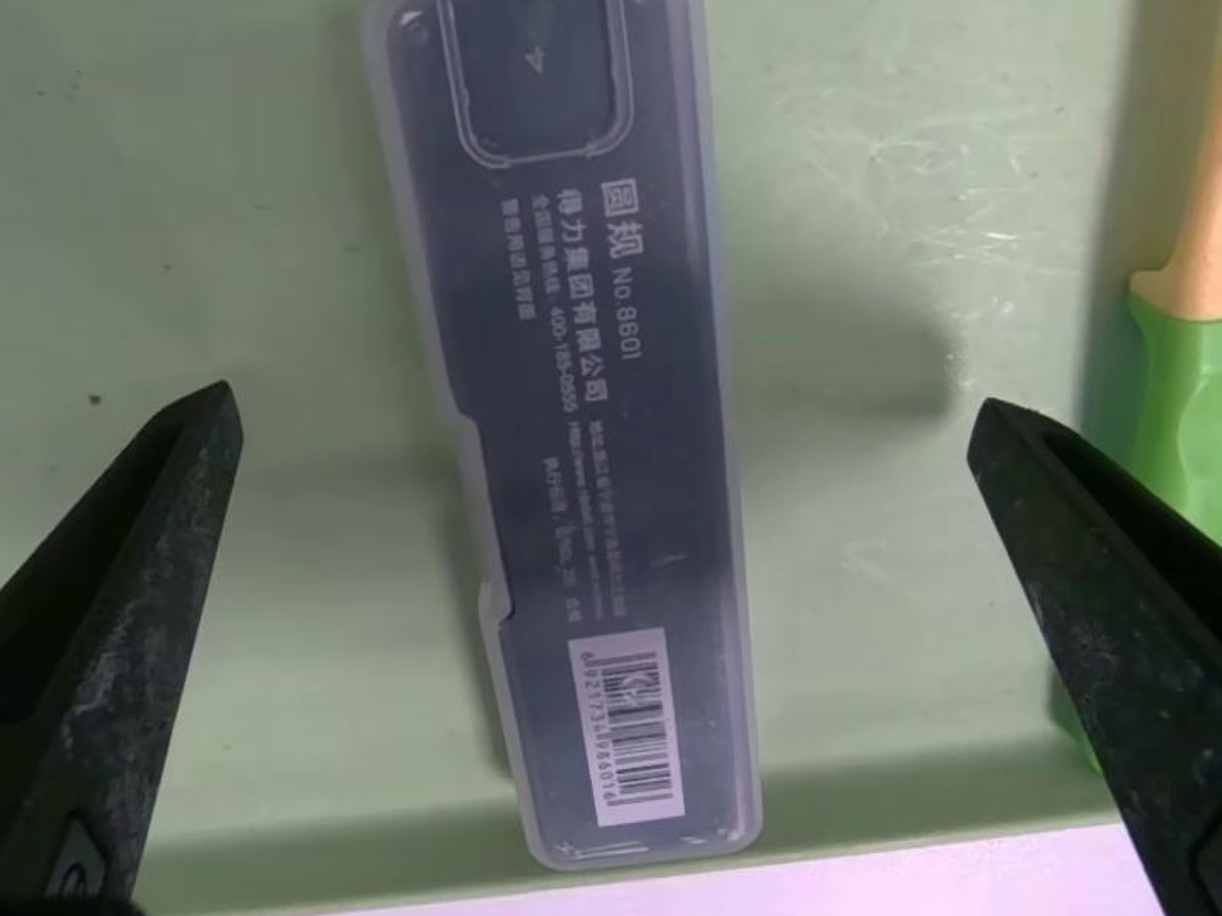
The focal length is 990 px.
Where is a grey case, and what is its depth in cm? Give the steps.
Location: (604, 494)
Edge pixels: (453, 412), (725, 385)
Span in pixels = sqrt((725 - 453)**2 + (412 - 385)**2) = 273 px
Real span ~ 3.2 cm
Distance = focal length * real span / span in pixels = 990 * 3.2 / 273 = 11.6 cm
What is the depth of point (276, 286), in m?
0.126
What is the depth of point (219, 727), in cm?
15.5
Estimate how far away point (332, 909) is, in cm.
15.9
